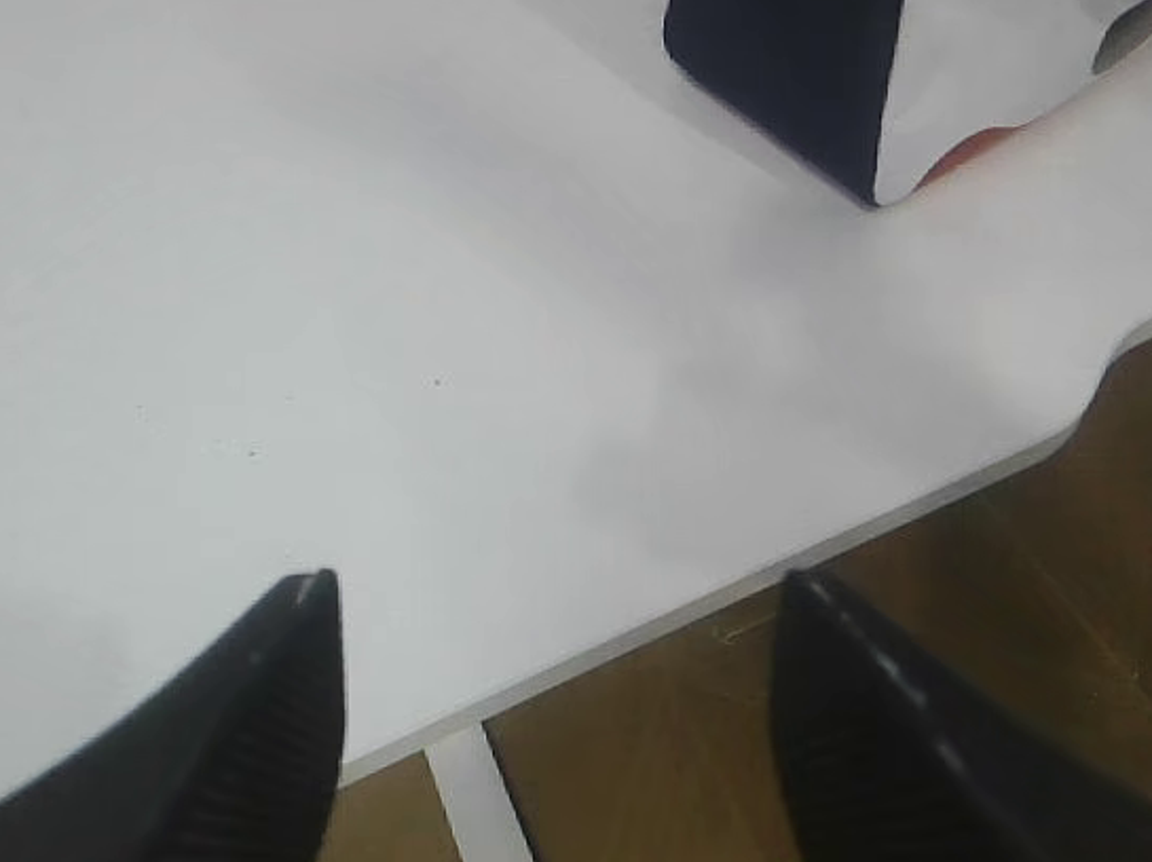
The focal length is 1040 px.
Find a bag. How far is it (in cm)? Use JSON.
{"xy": [888, 34], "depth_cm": 36.7}
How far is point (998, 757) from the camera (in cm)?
7.9
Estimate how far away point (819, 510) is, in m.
0.353
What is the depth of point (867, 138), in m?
0.400
